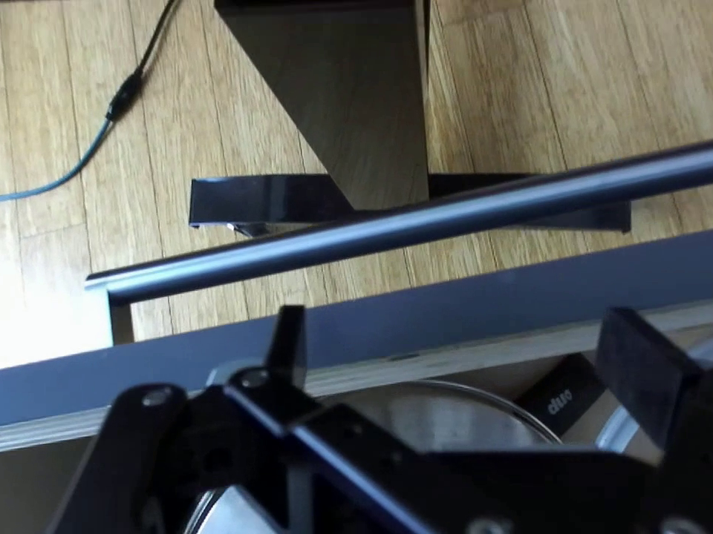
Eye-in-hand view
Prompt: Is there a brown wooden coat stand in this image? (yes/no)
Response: No.

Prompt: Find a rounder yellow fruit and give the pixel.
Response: Not found.

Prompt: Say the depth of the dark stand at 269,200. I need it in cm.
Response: 77.4

